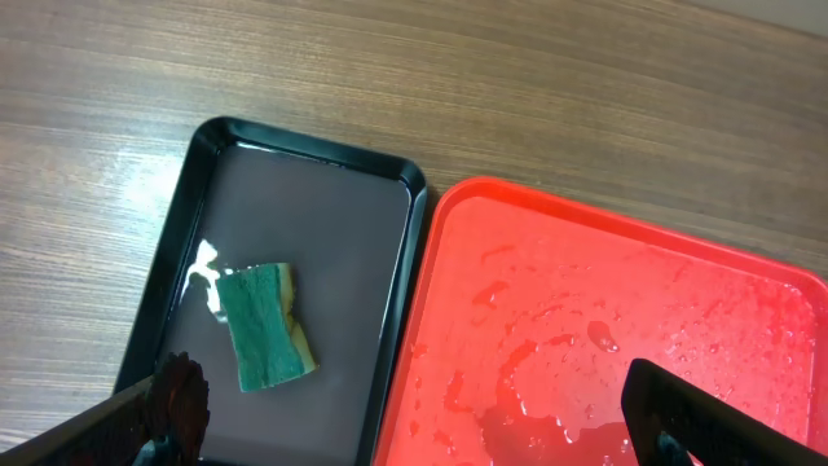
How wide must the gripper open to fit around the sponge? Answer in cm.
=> About 4.7 cm.
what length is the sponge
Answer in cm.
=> About 9.0 cm.
